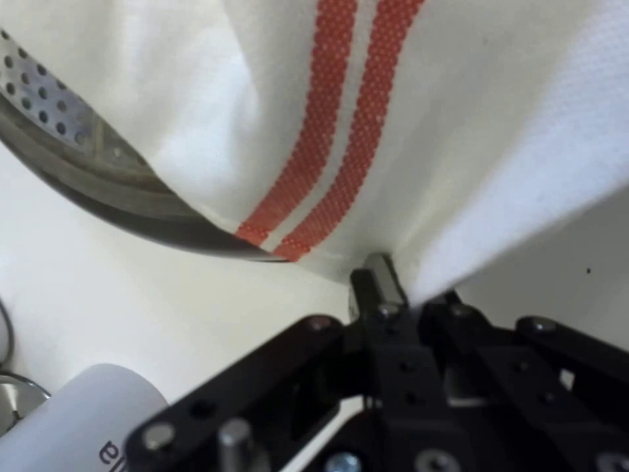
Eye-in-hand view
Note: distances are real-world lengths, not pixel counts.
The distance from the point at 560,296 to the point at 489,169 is 12 centimeters.
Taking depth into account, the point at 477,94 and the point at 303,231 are 6 centimeters apart.
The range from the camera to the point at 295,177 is 13 centimeters.
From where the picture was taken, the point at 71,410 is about 26 centimeters away.
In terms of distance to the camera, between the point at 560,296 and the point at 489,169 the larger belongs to the point at 560,296.
